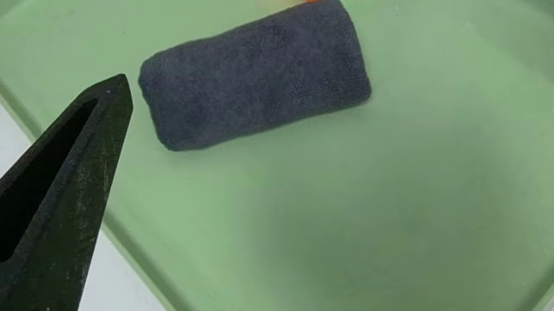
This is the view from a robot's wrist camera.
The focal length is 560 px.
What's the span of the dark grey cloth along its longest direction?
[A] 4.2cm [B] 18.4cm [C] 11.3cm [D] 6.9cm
[C] 11.3cm
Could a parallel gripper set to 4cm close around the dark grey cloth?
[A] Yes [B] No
[B] No
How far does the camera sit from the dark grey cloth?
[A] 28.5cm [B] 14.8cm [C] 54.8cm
[A] 28.5cm
